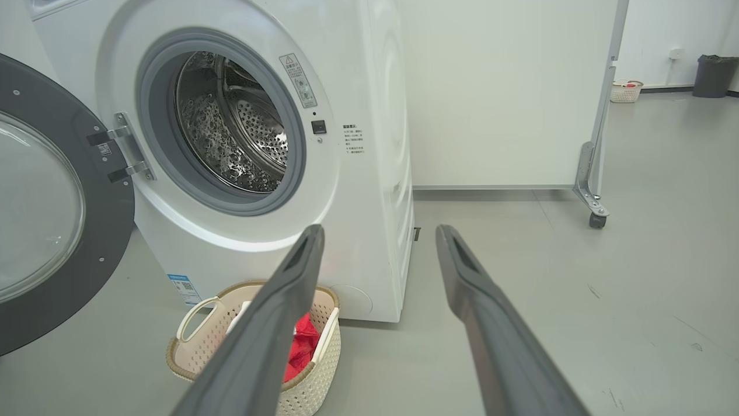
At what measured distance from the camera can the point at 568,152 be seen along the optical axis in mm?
988

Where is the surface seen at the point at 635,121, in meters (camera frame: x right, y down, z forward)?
(1.767, -0.578, 1.889)

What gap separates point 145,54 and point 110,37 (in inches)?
2.38

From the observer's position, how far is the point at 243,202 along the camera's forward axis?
59.7cm

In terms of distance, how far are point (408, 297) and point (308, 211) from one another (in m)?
0.381

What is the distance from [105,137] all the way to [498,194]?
1242 millimetres

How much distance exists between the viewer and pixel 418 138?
42.12 inches

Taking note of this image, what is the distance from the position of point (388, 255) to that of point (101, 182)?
54.6 cm

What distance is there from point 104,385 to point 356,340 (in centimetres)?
59.0

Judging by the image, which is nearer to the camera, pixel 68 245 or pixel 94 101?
pixel 68 245

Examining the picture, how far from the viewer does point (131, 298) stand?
0.863m

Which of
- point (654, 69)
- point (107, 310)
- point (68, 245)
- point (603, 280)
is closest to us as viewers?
point (68, 245)

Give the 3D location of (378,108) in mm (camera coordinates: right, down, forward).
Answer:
(12, -160, 470)

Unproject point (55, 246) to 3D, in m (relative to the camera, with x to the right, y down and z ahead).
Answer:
(-0.520, 0.063, 0.440)

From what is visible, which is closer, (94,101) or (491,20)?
(94,101)

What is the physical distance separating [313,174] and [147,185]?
383 mm

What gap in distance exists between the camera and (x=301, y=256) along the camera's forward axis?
0.314 feet

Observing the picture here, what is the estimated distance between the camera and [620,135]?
5.481 feet

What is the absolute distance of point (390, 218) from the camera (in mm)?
567

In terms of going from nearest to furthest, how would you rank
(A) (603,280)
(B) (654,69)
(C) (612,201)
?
(A) (603,280) < (C) (612,201) < (B) (654,69)

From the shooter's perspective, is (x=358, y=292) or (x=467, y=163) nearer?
(x=358, y=292)

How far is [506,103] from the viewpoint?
0.959m

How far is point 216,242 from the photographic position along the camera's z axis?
24.60 inches
